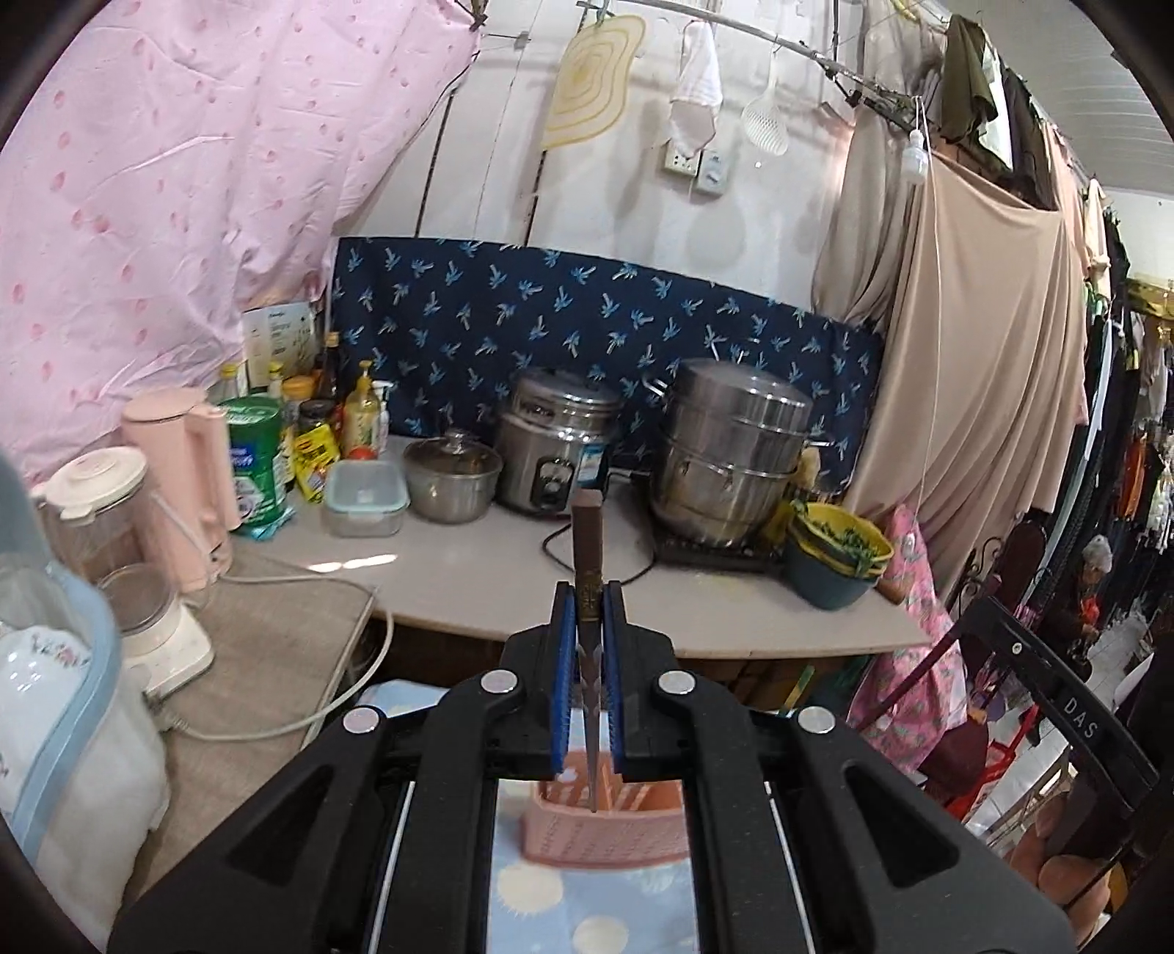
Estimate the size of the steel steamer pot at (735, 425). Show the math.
True size ~ 34.0 cm
Opposite edges: (708, 545), (733, 362)
Apparent size = sqrt((733 - 708)**2 + (545 - 362)**2) = 185 px
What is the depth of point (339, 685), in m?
0.396
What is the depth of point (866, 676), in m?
0.848
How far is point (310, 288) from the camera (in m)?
0.864
